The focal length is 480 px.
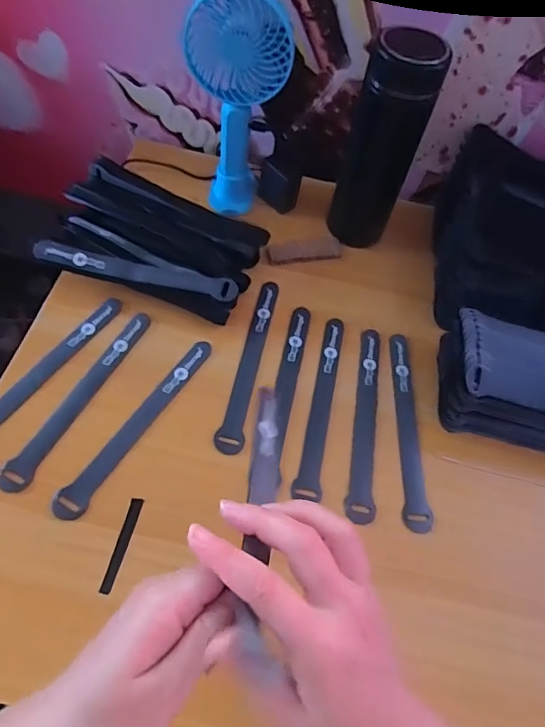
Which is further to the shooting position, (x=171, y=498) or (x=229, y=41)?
(x=229, y=41)

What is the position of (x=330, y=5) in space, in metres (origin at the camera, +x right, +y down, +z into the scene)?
(0.062, -0.384, 0.517)

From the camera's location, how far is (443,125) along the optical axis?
595mm

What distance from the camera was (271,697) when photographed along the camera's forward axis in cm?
22.2

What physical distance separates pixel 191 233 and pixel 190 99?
0.728ft

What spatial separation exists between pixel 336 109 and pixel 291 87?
0.061 meters

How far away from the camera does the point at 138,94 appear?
639 mm

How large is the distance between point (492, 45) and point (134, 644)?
25.11 inches

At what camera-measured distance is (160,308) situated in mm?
504

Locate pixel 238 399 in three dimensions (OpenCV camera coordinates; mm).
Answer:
(-33, 35, 458)

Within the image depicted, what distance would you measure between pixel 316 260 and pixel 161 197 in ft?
0.619

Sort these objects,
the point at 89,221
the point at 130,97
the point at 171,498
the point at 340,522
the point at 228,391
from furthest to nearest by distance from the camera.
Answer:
1. the point at 130,97
2. the point at 89,221
3. the point at 228,391
4. the point at 171,498
5. the point at 340,522

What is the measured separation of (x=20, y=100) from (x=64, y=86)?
8.9 centimetres

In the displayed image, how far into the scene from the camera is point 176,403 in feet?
1.471

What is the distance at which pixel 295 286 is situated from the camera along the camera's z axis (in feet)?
1.774

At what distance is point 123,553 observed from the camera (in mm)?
379

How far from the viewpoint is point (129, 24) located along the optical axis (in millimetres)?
564

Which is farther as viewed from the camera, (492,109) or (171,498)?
(492,109)

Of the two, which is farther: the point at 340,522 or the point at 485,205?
the point at 485,205

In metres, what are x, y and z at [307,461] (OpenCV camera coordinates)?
(0.031, 0.089, 0.433)

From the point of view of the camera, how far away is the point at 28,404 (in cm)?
43.2

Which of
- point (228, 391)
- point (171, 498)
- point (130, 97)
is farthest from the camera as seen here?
point (130, 97)

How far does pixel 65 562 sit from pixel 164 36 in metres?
0.574
